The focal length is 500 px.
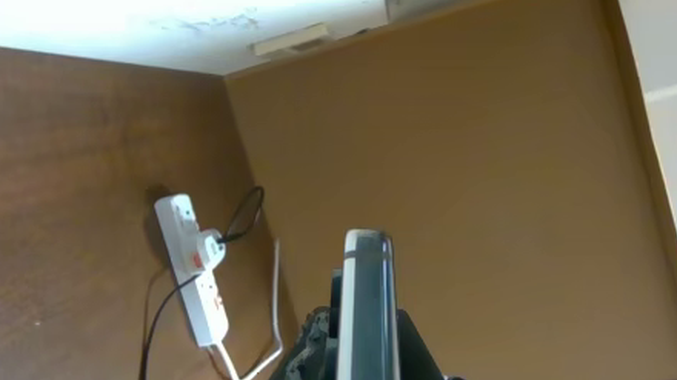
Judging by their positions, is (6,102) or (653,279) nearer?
(6,102)

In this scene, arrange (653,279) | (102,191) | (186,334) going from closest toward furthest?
(102,191), (186,334), (653,279)

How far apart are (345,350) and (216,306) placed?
2.216 ft

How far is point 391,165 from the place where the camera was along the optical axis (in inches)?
39.35

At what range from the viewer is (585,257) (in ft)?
3.136

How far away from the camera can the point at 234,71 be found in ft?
3.336

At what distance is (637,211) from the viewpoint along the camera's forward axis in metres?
0.924

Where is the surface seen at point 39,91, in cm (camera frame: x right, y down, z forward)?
(-30.1, -10.0, 51.4)

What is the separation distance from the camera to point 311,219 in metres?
1.054

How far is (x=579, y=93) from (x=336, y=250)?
0.572 meters

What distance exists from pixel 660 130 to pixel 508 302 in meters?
1.939

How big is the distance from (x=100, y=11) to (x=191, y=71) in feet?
1.576

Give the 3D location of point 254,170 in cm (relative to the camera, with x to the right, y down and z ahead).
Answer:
(-17.4, -4.3, 105.9)

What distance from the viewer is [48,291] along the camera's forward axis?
1.541 feet

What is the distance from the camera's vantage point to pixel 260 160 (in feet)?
3.462

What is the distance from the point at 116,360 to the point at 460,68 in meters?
0.741

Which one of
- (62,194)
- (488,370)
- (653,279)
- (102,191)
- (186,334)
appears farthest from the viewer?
(488,370)

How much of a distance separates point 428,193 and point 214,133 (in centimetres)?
42.6

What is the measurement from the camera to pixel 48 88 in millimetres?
529

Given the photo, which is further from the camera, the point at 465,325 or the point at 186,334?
the point at 465,325

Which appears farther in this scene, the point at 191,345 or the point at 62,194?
the point at 191,345

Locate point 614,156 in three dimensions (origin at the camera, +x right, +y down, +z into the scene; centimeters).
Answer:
(52.7, -6.4, 91.7)

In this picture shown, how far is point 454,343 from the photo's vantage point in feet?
3.401
